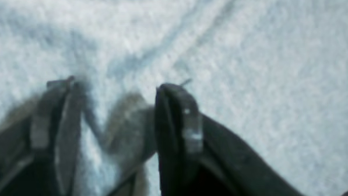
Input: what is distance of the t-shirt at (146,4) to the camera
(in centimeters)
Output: 12.8 centimeters
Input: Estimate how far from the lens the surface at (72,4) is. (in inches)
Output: 4.4 inches
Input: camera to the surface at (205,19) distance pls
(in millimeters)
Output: 143 millimeters
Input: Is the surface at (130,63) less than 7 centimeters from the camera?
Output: no
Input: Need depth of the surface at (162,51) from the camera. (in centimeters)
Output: 13.1 centimeters
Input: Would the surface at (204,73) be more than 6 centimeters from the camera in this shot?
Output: yes
